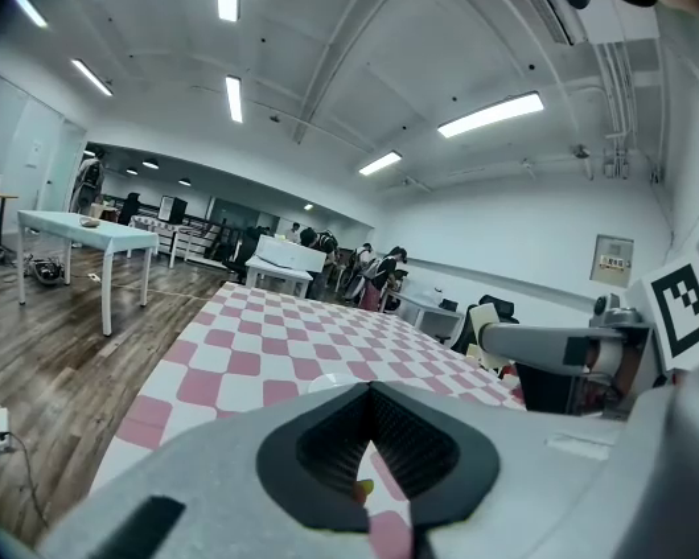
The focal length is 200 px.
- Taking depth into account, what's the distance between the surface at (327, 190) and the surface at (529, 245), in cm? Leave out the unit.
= 421.0
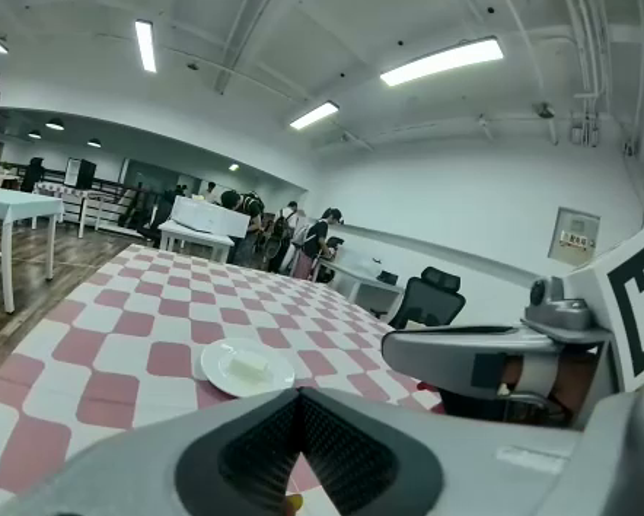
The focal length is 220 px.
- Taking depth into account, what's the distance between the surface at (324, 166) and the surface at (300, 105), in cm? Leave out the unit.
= 173.8
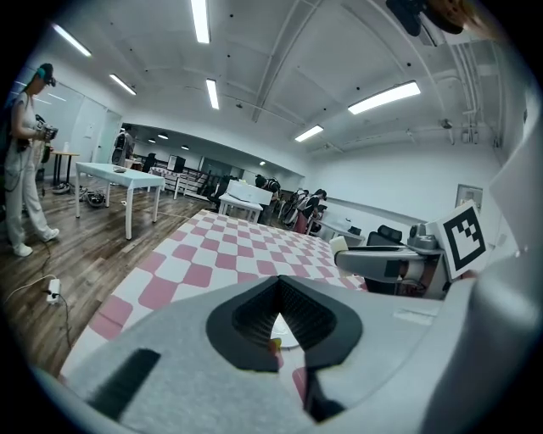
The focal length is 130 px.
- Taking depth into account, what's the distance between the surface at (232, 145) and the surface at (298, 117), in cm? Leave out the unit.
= 232.4
